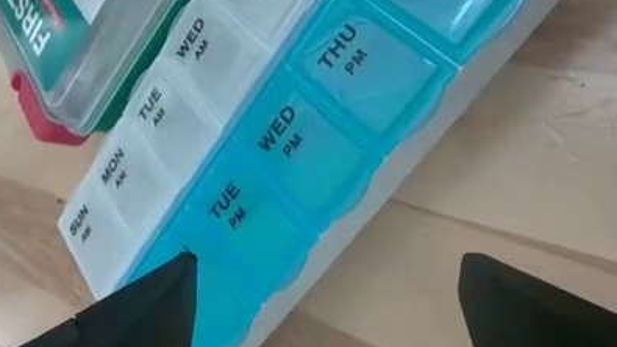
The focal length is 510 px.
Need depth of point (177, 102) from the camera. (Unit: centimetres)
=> 16.2
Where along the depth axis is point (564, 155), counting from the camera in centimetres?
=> 13.1
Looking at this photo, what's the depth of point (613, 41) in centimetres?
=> 12.8
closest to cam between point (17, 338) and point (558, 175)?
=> point (558, 175)
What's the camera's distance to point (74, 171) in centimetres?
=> 24.2
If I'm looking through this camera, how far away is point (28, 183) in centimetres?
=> 26.4
